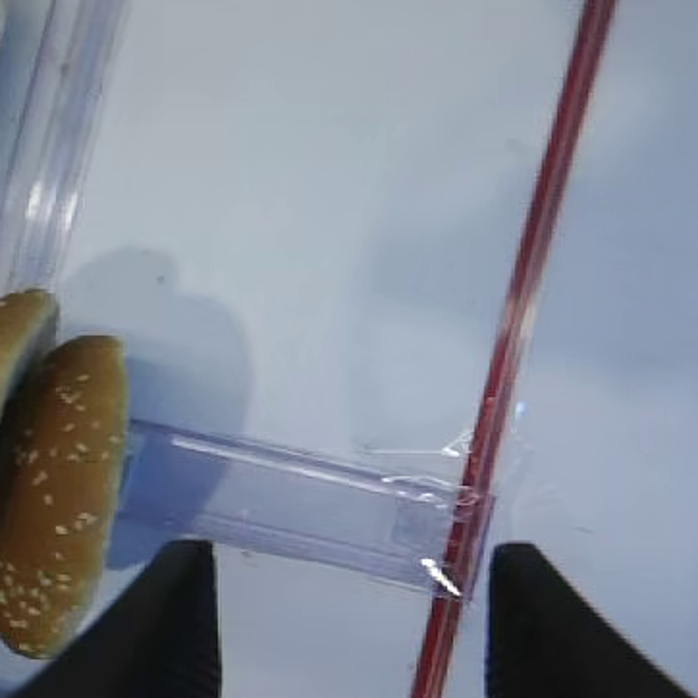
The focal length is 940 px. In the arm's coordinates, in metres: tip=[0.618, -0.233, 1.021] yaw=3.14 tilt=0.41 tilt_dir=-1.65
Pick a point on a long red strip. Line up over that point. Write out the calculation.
Long red strip: pixel (467, 538)
Going straight down, the gripper lands at: (329, 468)
Offset right in the picture: about 0.049 m
Offset up in the picture: about -0.025 m
Picture right, in the arm's axes = (cos(yaw), sin(yaw)) = (cos(3.14), sin(3.14)) = (-1.000, 0.002)
Picture up, in the arm's axes = (-sin(yaw), cos(yaw)) = (-0.002, -1.000)
Move = offset right * picture right + offset up * picture up = 0.049 * (-1.000, 0.002) + (-0.025) * (-0.002, -1.000) = (-0.049, 0.025) m
Target = tip + move = (0.618, -0.233) + (-0.049, 0.025) = (0.569, -0.208) m
Distance to move = sqrt((-0.049)^2 + 0.025^2) = 0.055 m
Lined up before moving (within 0.02 m)? 0.055 >= 0.02, so no
